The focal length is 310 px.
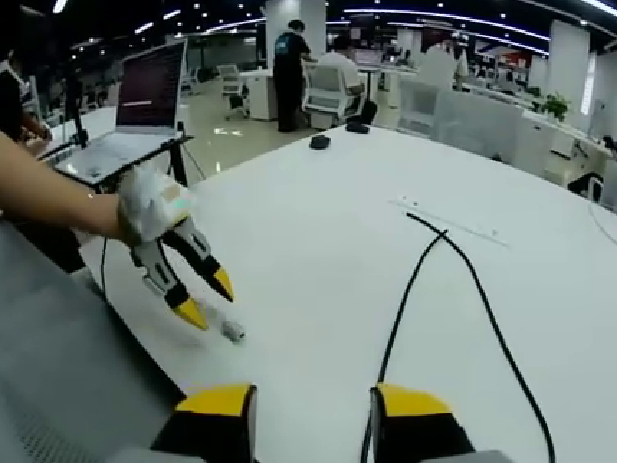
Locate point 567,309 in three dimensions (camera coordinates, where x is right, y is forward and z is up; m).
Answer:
(0.454, 0.374, -0.127)

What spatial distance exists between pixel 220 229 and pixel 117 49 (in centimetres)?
626.1

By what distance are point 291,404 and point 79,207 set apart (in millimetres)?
349

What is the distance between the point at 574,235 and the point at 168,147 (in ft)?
3.411

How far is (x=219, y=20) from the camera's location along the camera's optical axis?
4.949 metres

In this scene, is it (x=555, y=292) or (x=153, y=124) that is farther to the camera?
(x=153, y=124)

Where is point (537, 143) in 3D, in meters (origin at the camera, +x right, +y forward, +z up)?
(2.100, 2.144, 0.874)

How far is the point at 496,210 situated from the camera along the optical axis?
65.1 centimetres

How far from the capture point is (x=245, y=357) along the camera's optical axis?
1.134 ft

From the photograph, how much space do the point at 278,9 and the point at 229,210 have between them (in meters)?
5.835

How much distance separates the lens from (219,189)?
73.4 cm

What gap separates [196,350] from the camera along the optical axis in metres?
0.353

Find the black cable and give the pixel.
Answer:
(414,282)

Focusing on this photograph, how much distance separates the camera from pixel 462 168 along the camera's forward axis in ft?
2.856

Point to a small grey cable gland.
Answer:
[233, 329]

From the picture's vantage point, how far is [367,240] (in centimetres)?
54.7

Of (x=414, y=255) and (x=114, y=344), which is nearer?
(x=114, y=344)

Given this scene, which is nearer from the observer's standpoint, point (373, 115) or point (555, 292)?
point (555, 292)

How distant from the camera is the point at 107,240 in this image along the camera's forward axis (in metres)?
0.560
